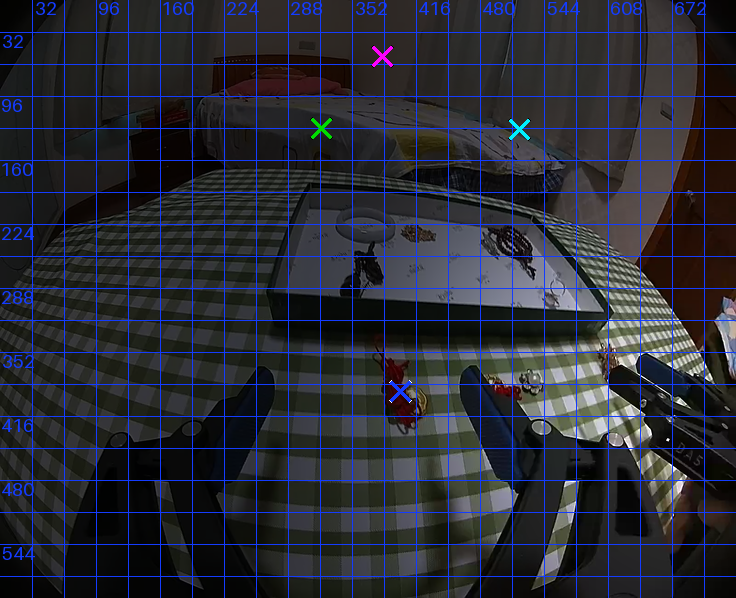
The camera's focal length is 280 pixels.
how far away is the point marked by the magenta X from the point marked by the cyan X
around 1475 mm

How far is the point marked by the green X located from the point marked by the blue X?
around 703 mm

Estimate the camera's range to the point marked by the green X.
around 641 mm

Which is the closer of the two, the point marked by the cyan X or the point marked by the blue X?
the point marked by the blue X

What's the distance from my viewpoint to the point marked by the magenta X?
around 1862 mm

